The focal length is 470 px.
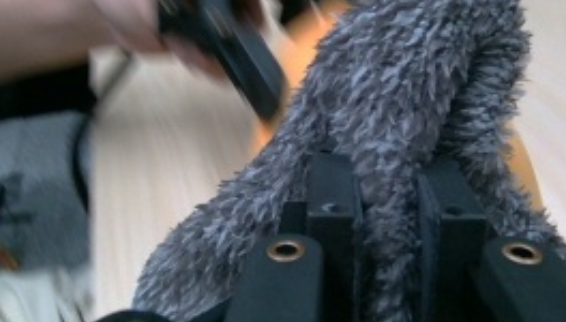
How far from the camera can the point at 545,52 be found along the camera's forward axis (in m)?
0.36

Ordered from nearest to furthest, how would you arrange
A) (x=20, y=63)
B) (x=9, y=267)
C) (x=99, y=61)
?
(x=20, y=63) < (x=99, y=61) < (x=9, y=267)

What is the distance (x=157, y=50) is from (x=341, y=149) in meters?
0.25

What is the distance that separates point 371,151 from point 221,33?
0.12 m

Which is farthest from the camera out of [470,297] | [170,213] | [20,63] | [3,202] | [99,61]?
[3,202]

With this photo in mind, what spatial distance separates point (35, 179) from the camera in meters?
1.48

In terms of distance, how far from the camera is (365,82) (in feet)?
0.27

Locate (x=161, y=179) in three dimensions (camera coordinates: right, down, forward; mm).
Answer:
(-80, 12, 325)

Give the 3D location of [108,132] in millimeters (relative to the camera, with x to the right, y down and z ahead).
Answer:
(-134, -23, 376)

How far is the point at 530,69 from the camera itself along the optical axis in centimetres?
34.7

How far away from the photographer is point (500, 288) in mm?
59

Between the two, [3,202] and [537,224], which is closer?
[537,224]

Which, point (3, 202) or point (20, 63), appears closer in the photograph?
point (20, 63)

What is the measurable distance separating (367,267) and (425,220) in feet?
0.04

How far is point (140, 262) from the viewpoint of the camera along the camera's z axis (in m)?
0.27

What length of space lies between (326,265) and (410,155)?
25mm

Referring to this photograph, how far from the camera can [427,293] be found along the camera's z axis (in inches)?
2.91

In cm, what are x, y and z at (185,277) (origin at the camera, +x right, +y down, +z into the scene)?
(-1.8, 2.2, 9.1)

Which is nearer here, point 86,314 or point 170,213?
point 170,213

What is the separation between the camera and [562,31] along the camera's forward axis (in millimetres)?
381

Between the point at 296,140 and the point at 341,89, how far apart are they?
13 millimetres

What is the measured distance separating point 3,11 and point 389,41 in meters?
0.32

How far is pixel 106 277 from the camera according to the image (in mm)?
270
